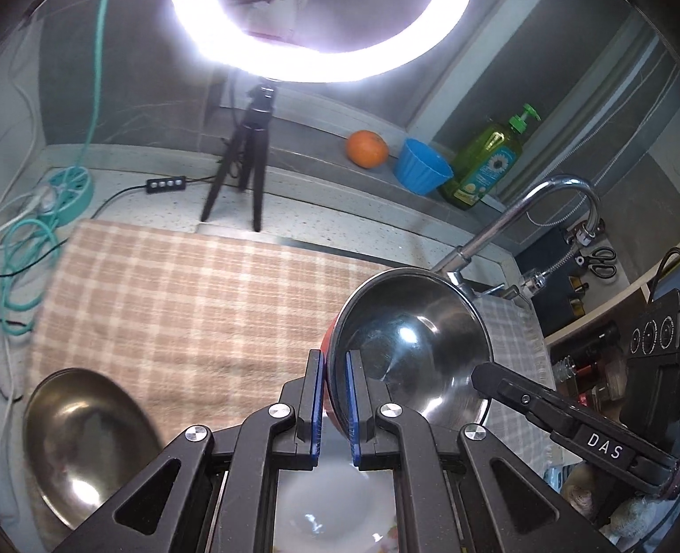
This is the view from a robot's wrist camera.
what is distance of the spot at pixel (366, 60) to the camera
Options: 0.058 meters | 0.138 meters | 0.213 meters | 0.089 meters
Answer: 0.213 meters
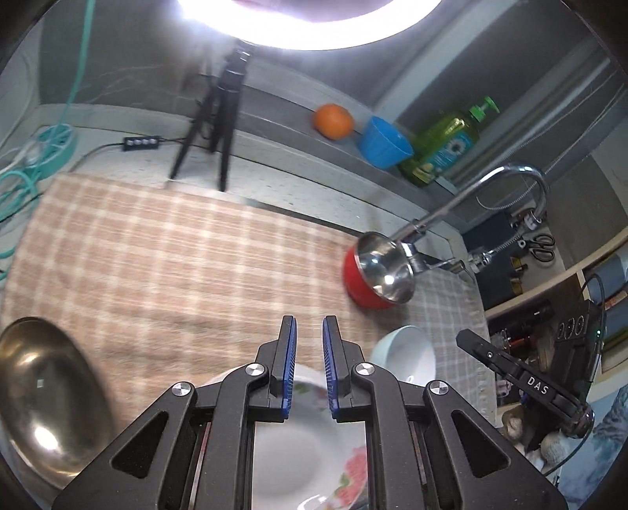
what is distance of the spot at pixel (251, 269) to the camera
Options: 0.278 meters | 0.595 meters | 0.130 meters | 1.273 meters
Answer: 0.278 meters
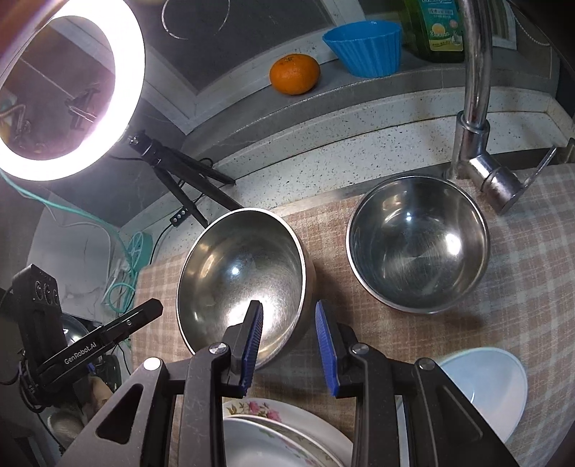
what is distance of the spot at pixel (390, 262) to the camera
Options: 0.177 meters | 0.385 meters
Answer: 0.177 meters
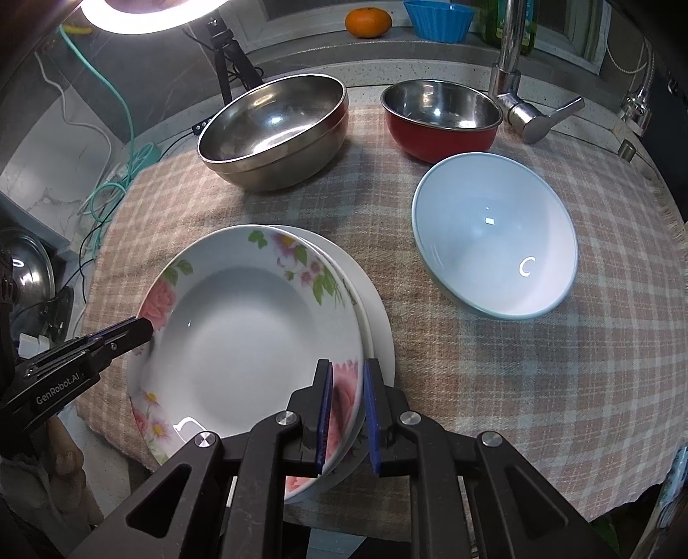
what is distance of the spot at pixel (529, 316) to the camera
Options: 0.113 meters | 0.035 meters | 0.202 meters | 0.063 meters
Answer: 0.113 meters
